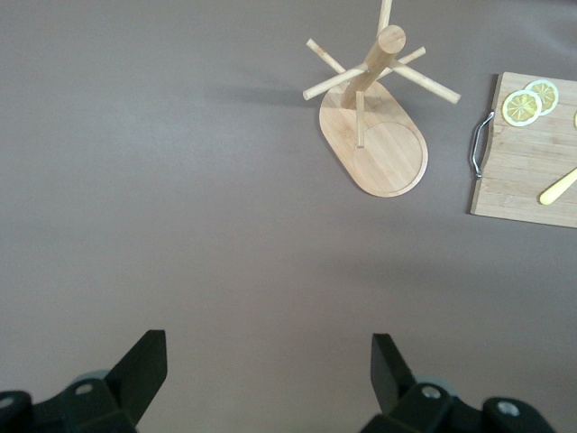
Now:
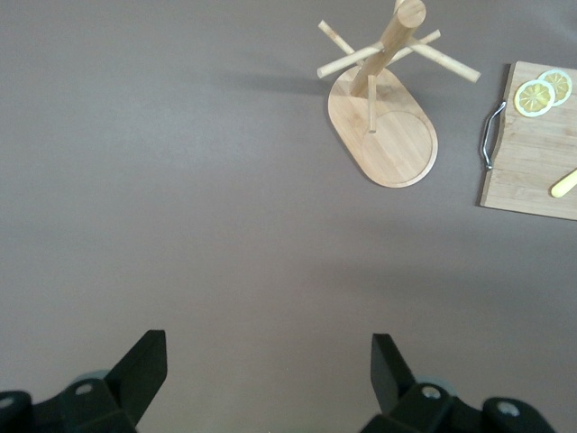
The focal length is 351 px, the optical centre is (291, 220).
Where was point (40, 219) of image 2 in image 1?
[38, 232]
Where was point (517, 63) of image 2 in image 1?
[505, 74]
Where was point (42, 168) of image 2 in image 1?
[40, 182]
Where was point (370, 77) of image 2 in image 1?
[358, 93]
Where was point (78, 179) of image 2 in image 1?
[76, 193]
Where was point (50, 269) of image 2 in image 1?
[50, 280]
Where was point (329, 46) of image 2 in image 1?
[318, 61]
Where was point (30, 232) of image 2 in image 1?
[29, 244]
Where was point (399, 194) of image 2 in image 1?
[391, 203]
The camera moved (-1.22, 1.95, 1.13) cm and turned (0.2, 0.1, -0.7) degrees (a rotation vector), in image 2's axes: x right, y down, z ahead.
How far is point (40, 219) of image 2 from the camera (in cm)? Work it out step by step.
Match in image 1: (38, 232)
Lens distortion: small
Corrected for the turn = (38, 232) rotated by (-0.2, -0.1, 0.7) degrees = (37, 230)
Parallax in y = 230 - 219 = 11 px
Pixels from centre = 230 - 220 = 10 px
Depth = (focal length * move down - pixels from centre * move ahead) / parallax = (351 * 1.95 - 10 * 1.13) / 11 = (684.45 - 11.3) / 11 = 673.15 / 11 = 61.2 cm
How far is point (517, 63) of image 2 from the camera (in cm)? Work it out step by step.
Match in image 1: (505, 74)
Lens distortion: small
Corrected for the turn = (505, 74) rotated by (-0.2, -0.1, 0.7) degrees = (506, 78)
Parallax in y = 78 - 63 = 15 px
Pixels from centre = 78 - 220 = -142 px
Depth = (focal length * move down - pixels from centre * move ahead) / parallax = (351 * 1.95 - (-142) * 1.13) / 15 = (684.45 - (-160.46)) / 15 = 844.91 / 15 = 56.3 cm
